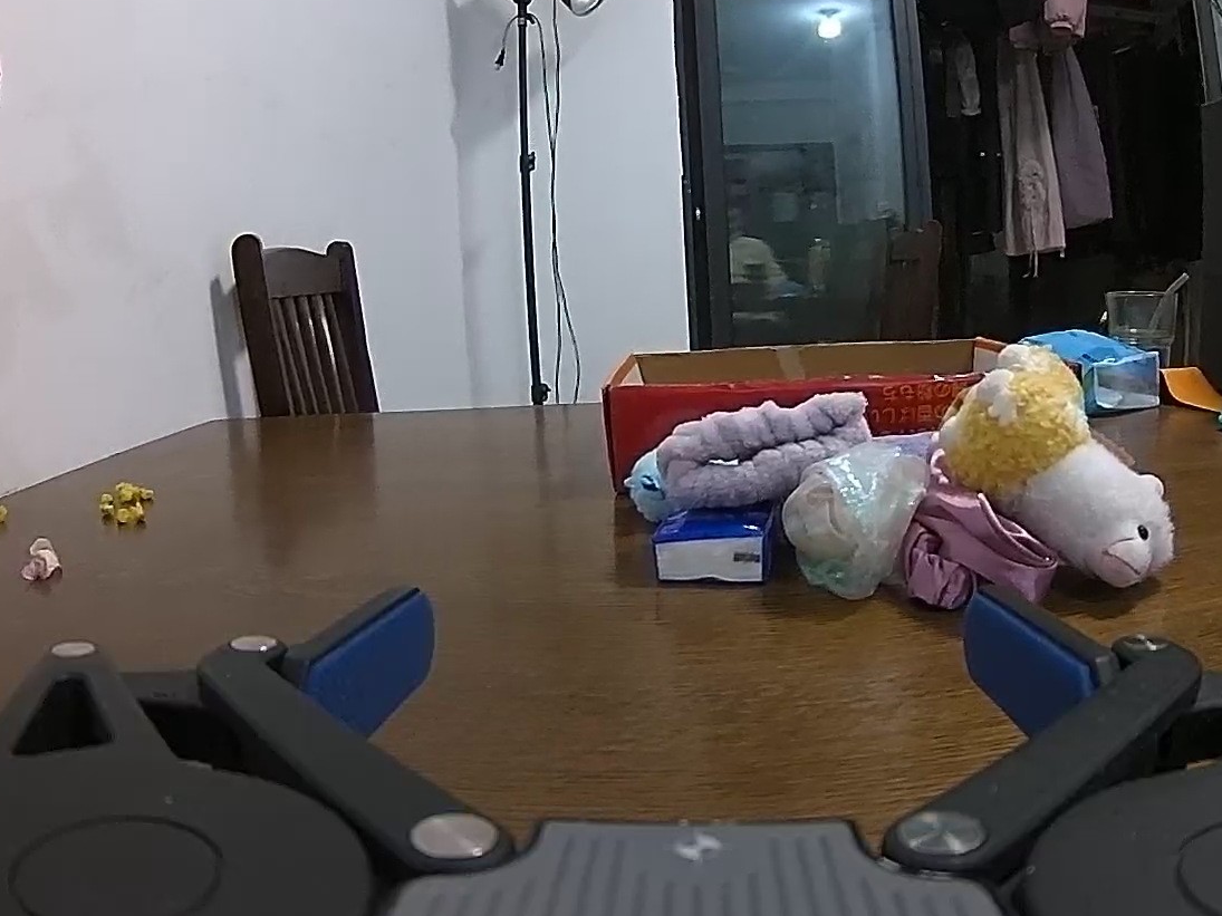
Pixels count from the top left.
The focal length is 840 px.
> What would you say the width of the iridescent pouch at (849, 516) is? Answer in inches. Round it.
about 2 inches
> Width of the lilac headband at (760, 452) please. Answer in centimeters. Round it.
about 5 centimeters
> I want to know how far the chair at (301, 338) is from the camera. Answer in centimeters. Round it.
about 116 centimeters
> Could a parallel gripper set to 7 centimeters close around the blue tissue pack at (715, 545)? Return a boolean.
true
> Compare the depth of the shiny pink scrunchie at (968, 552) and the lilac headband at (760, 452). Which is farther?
the lilac headband
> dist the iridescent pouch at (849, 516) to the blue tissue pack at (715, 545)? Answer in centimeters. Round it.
about 7 centimeters
